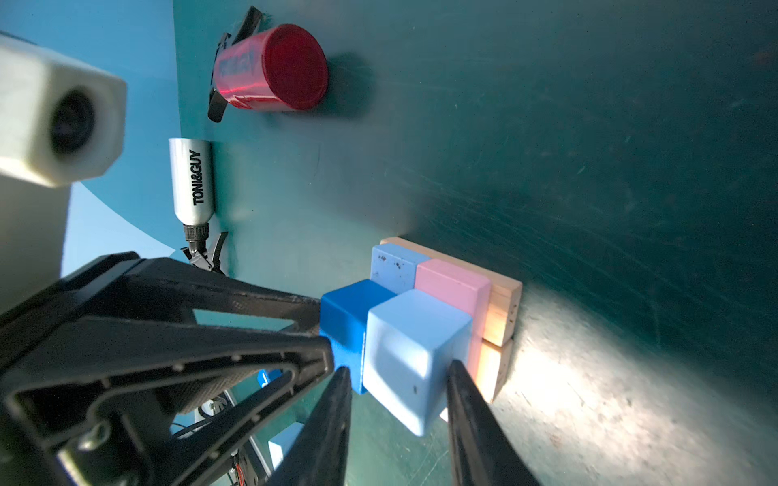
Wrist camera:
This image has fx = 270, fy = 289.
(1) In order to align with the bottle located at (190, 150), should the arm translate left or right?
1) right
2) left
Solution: 2
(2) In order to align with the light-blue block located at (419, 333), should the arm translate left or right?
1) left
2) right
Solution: 2
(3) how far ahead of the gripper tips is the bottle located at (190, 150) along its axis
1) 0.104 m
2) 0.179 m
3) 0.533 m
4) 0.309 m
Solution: 4
